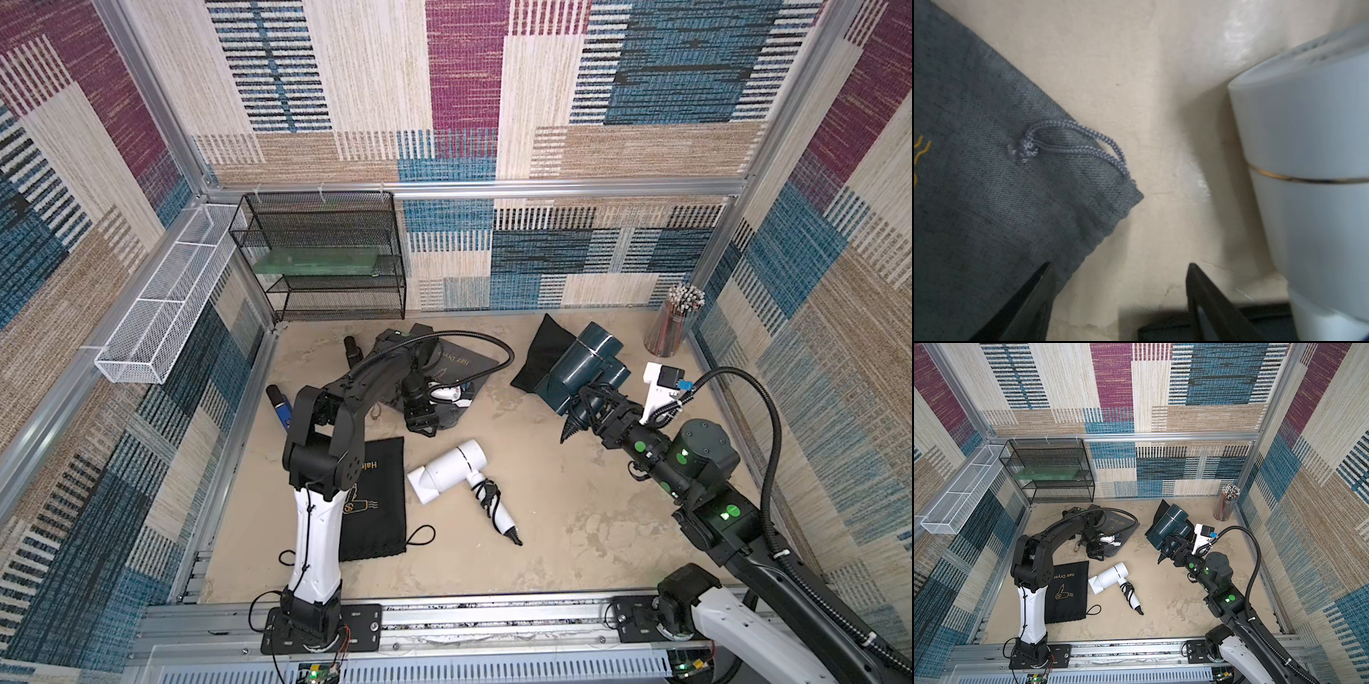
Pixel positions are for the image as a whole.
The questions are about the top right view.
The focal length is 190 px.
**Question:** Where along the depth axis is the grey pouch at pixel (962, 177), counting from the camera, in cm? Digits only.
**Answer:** 10.1

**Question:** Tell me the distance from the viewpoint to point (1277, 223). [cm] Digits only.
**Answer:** 10.6

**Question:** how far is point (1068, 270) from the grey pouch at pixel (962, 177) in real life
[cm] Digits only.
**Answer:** 8.4

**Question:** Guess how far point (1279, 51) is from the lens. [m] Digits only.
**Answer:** 0.117

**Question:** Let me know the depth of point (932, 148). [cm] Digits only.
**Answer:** 9.4

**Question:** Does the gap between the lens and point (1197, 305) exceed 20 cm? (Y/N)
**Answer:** N.

